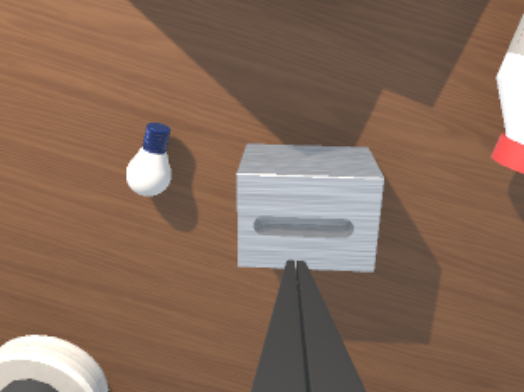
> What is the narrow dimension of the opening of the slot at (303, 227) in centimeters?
Approx. 1.1 cm.
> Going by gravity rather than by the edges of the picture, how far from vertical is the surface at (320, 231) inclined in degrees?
Approx. 9°.
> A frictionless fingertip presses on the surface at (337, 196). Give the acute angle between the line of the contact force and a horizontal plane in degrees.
Approx. 90°.
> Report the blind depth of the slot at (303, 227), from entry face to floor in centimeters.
Approx. 1.3 cm.
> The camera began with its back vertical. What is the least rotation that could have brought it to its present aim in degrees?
Approx. 66°.
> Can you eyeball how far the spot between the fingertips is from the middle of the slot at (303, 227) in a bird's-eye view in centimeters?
Approx. 2.0 cm.
